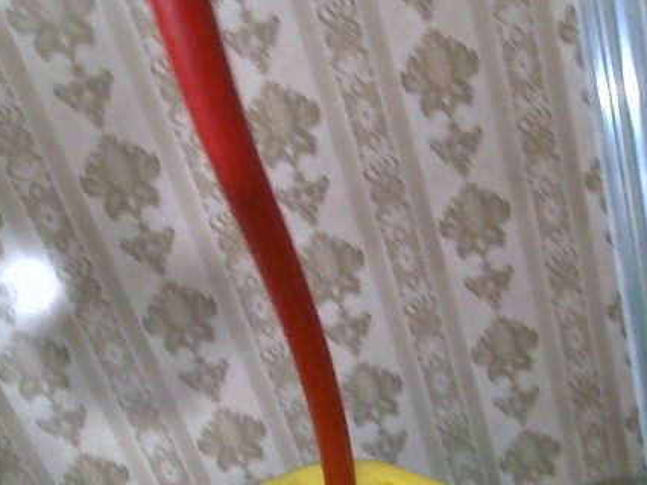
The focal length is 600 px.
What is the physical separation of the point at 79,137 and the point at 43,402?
0.813 ft

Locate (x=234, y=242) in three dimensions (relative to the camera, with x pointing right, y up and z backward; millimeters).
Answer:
(-78, 0, -525)

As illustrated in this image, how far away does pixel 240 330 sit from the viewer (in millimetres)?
547

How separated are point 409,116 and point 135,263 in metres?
0.27

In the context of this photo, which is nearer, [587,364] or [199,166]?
[199,166]

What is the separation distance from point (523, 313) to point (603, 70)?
0.753 ft

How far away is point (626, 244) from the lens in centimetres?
54.4

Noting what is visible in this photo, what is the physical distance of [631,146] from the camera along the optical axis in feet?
1.67

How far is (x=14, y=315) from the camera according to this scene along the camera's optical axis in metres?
0.53

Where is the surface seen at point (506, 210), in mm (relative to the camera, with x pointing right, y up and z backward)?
(167, 29, -539)

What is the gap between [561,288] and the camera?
1.851 feet

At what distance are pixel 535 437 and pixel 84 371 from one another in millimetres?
454

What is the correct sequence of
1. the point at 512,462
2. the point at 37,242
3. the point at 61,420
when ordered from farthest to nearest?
the point at 512,462 > the point at 61,420 > the point at 37,242

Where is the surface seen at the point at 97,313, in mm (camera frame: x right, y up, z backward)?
(-201, -64, -531)

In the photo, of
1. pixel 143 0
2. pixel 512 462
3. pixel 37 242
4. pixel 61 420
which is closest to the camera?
pixel 143 0

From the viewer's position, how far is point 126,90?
1.594 ft

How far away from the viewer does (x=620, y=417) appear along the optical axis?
609 mm

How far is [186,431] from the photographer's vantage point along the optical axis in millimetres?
568

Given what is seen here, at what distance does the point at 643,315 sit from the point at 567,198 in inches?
5.49

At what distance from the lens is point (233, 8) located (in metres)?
0.48

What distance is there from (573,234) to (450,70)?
0.19 meters

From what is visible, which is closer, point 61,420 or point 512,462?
point 61,420
